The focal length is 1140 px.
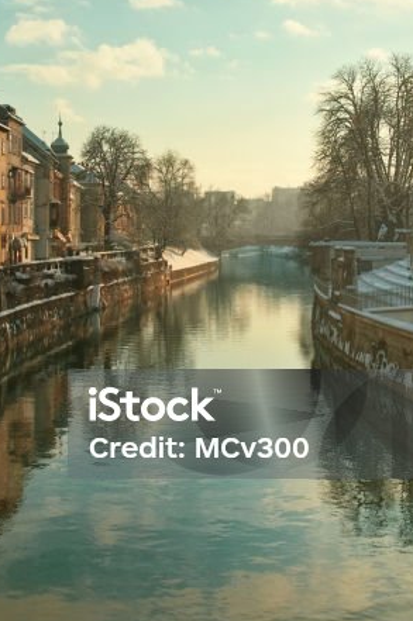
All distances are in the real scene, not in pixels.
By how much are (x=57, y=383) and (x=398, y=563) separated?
19863mm

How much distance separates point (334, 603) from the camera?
13.8 meters

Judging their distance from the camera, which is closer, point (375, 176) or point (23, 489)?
point (23, 489)

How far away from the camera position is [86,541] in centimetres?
1608

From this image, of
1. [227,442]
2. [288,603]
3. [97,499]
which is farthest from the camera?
[227,442]

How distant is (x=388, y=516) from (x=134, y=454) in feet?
20.1

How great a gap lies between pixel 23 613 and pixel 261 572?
10.5 feet

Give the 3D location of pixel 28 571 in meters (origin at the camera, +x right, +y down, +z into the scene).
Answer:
(-2.26, 3.28, 14.85)

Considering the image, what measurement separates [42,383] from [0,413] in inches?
228

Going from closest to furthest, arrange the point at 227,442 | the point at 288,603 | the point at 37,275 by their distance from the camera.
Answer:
the point at 288,603
the point at 227,442
the point at 37,275

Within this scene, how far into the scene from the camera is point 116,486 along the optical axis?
63.8 ft

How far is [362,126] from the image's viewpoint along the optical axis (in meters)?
63.0

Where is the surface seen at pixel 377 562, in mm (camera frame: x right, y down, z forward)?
(2239, 3292, 15573)

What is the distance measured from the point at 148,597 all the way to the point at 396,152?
172ft

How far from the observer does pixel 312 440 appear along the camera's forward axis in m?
24.1

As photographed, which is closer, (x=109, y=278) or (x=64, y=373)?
(x=64, y=373)

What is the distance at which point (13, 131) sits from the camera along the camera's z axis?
6479 centimetres

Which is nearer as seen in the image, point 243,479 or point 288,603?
point 288,603

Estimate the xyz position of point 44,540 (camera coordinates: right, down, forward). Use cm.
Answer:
(-227, 318, 1629)

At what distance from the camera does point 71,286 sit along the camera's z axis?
5349cm

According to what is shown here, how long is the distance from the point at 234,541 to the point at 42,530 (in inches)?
112

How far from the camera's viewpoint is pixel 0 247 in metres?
61.3

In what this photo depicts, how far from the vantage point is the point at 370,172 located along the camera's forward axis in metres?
63.5
